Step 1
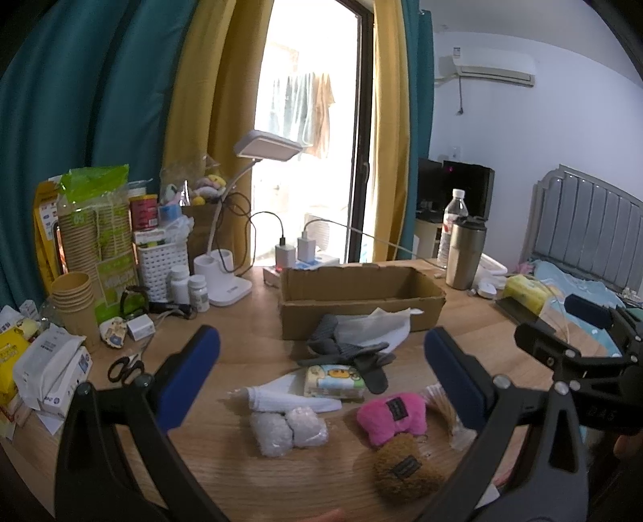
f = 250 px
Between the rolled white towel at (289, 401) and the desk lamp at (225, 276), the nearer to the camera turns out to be the rolled white towel.
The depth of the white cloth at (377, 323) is 30 cm.
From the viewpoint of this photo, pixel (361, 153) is 130 cm away.
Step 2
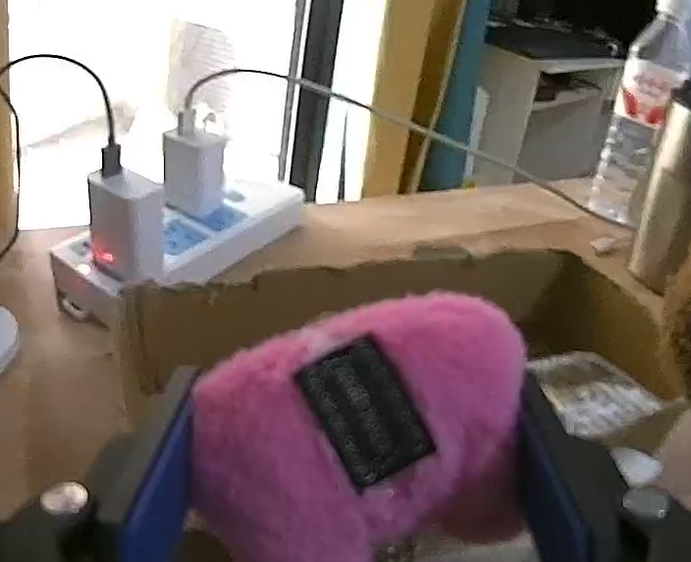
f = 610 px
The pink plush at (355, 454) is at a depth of 10 cm.
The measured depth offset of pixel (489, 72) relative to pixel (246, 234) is 84 cm.
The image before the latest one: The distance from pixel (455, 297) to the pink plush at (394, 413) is 37 cm.
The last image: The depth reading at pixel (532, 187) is 59 cm.
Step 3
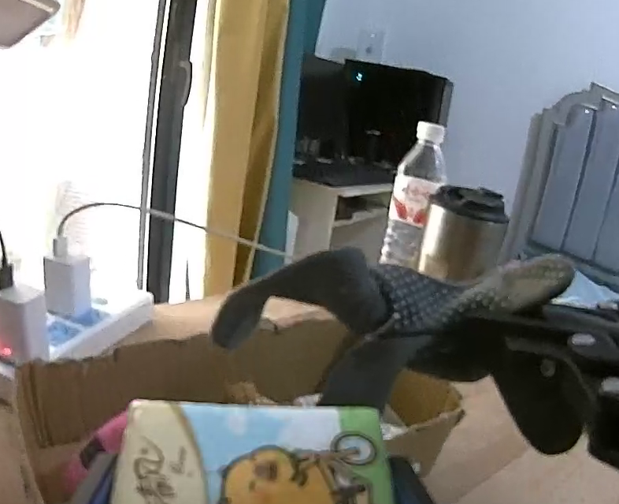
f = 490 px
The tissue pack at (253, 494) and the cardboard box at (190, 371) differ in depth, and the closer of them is the tissue pack.
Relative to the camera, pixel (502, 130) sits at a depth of 206 cm.
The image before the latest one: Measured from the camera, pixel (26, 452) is 25 cm away.
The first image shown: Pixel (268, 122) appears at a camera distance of 165 cm.
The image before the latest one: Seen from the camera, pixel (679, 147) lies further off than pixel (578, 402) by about 12 cm.
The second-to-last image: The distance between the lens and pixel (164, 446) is 9 cm.
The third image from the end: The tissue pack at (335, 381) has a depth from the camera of 24 cm.
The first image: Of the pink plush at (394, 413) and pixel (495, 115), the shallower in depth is the pink plush at (394, 413).
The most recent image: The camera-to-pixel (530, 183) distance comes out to 206 cm.
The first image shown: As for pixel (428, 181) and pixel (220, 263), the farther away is pixel (428, 181).
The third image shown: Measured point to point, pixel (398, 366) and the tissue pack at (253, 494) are 8 cm apart.
